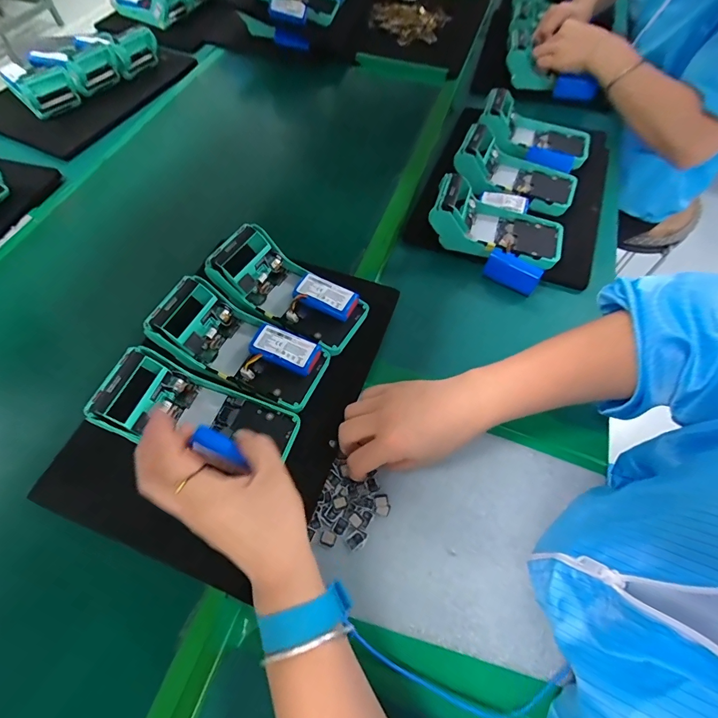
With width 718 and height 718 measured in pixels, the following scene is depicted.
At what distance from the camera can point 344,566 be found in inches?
13.23

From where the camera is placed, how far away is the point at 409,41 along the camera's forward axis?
2.515 feet

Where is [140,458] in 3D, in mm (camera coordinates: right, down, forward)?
(-155, 71, 272)

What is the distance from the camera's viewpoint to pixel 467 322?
1.553 ft

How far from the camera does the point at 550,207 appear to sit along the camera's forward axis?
535 mm

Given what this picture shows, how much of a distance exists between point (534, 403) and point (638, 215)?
783mm

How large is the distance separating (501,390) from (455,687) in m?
0.238

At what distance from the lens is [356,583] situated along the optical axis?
1.083 ft

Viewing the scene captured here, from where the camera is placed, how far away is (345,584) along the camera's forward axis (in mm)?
329

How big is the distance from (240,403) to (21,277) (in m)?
0.405

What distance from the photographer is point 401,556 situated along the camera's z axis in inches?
13.48

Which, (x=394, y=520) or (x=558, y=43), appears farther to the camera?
(x=558, y=43)

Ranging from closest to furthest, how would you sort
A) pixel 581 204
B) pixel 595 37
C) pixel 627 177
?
pixel 581 204
pixel 595 37
pixel 627 177

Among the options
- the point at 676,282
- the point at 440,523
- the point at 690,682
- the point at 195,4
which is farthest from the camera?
the point at 195,4

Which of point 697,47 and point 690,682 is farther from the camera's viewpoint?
point 697,47

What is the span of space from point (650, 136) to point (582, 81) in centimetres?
15.1

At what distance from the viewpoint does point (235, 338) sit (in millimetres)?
415

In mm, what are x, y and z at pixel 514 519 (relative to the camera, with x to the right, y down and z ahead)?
(147, 151, 360)

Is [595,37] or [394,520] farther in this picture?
[595,37]

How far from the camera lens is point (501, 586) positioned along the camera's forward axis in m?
0.331

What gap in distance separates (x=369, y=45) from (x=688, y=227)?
0.885 meters

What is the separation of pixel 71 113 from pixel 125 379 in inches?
25.05

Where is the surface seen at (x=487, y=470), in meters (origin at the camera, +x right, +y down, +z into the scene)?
(0.127, 0.110, 0.379)
